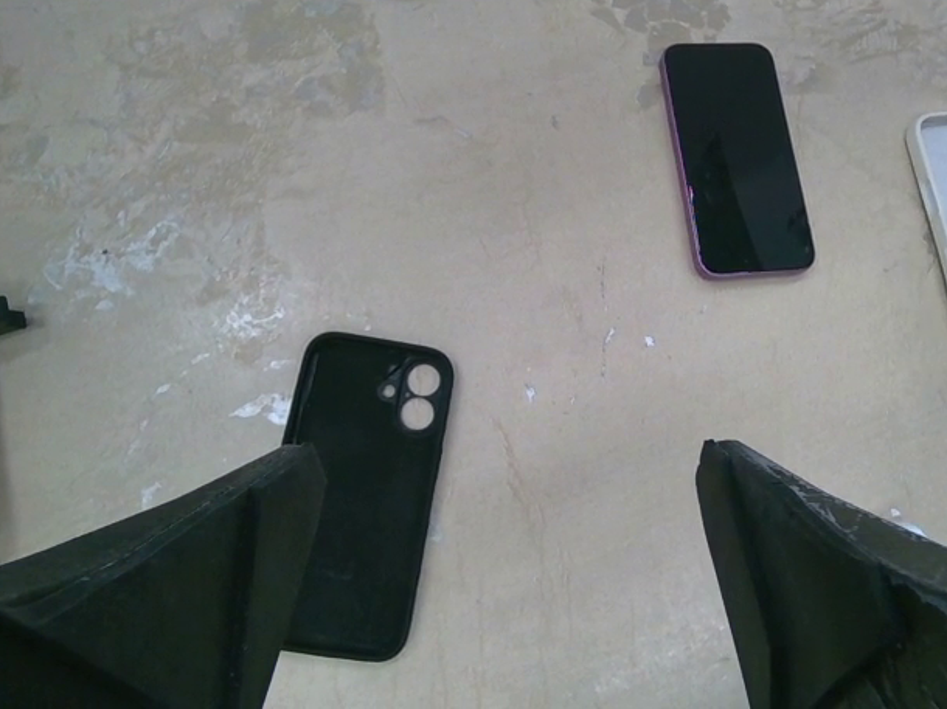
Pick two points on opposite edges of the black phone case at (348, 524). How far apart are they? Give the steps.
Actual span ≈ 15.3 cm
Edge pixels: (327, 655), (380, 339)
Span in the image = √((380 - 327)² + (655 - 339)²) = 320 px
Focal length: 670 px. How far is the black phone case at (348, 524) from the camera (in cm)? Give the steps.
Depth = focal length · actual span / span in the image = 670 · 15.3 / 320 = 32.0 cm
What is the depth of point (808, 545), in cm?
9.7
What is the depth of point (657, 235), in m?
0.377
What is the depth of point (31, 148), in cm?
34.2
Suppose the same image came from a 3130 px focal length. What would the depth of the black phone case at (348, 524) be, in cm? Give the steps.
Depth = focal length · actual span / span in the image = 3130 · 15.3 / 320 = 149.7 cm
